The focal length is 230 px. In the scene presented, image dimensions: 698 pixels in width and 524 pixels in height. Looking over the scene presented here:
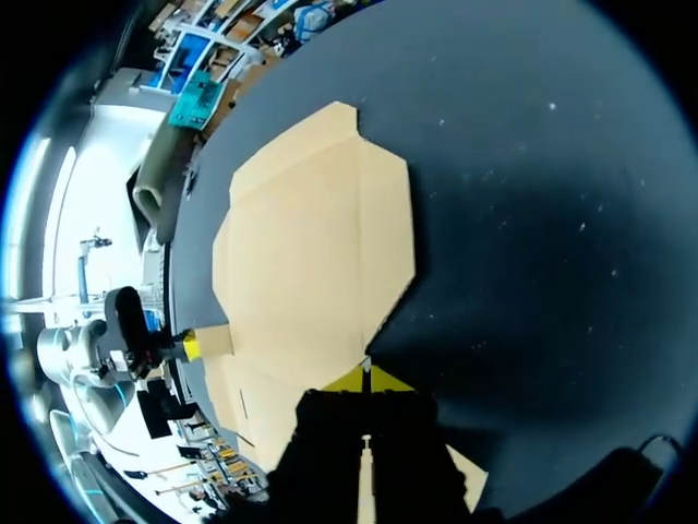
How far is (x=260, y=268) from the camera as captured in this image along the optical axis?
19.2 centimetres

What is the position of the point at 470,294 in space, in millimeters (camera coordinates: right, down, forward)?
(49, 7, 97)

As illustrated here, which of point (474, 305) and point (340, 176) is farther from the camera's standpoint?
point (340, 176)

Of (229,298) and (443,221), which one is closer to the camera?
(443,221)

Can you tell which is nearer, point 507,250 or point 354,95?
point 507,250

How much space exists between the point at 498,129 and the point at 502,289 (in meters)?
0.083

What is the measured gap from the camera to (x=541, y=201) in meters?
0.076

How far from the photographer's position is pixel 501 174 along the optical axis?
0.087 meters

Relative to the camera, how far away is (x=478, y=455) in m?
0.087

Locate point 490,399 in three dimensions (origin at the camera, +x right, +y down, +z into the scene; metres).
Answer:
(0.061, 0.058, 0.088)

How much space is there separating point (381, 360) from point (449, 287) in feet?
0.182

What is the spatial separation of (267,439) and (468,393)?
0.234 metres

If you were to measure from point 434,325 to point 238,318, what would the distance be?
0.675 ft

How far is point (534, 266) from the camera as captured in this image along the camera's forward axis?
0.080 m

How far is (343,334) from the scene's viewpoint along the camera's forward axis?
137 mm

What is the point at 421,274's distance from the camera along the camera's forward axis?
0.364 feet

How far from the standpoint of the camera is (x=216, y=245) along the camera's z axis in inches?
10.40

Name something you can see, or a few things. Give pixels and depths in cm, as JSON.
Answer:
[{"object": "cardboard", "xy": [316, 251], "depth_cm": 15.0}]
